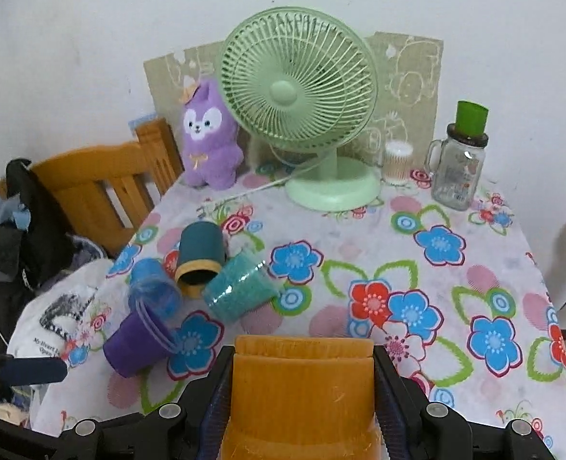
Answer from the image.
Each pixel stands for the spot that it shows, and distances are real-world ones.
The vector from the spot at pixel <505, 308> to the spot at pixel <388, 100> has a length of 42 cm.
Looking through the camera, the spot at pixel <102, 113> is about 63 cm away.
Given the spot at pixel <388, 100> and the spot at pixel <67, 415>, the farther one from the lens is the spot at pixel <388, 100>.
The actual distance between the spot at pixel <548, 218> and the spot at pixel <84, 281> is close to 121 cm.
The depth of the spot at pixel <548, 218> is 55 cm.
When the spot at pixel <505, 308> and the spot at pixel <84, 281> are compared by distance to the camera, the closer is the spot at pixel <505, 308>.
